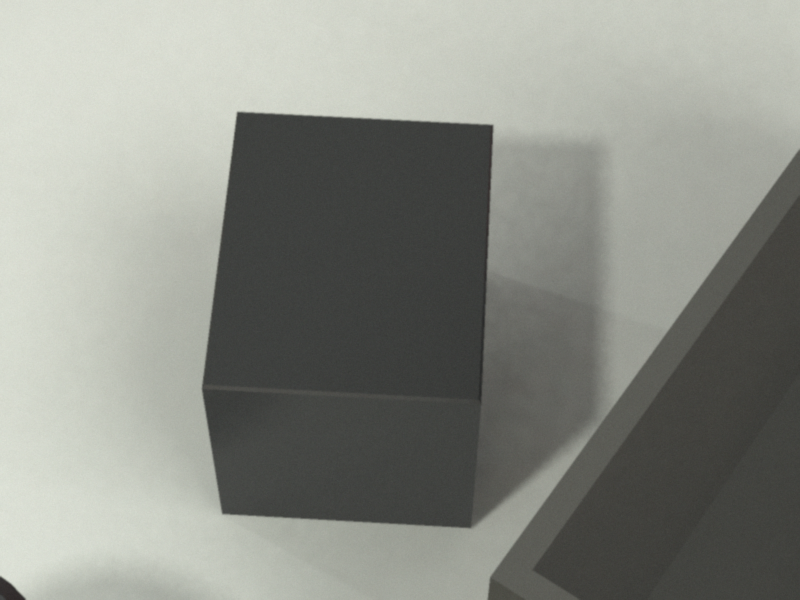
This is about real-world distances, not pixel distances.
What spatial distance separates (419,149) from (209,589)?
138 mm

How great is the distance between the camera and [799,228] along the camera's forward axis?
0.463 metres

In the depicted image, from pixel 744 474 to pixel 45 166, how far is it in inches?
9.55

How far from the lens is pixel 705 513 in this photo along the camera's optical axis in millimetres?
582

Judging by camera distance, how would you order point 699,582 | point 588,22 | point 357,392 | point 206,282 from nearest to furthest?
1. point 357,392
2. point 699,582
3. point 206,282
4. point 588,22

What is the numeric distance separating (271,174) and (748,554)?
6.85 inches

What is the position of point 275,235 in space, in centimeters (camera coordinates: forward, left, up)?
(54.4, 3.4, 1.7)

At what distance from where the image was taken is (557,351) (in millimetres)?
614

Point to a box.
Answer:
(350, 319)

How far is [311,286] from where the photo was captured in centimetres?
53.5

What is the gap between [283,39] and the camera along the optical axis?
677 mm

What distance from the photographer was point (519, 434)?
0.599m

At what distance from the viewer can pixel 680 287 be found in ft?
2.054

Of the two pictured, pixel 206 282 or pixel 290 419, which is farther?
pixel 206 282

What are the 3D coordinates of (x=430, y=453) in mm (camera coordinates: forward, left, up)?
(543, -8, -41)

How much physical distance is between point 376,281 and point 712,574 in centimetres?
13.1

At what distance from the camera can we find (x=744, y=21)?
26.84 inches

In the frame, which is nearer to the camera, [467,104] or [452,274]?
[452,274]
